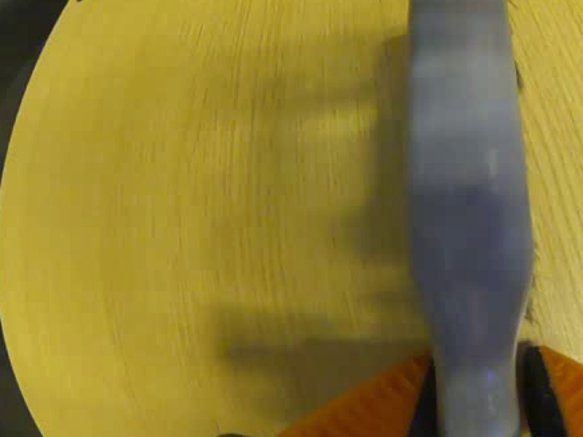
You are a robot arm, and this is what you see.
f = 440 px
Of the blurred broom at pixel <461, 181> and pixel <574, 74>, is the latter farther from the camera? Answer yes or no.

yes

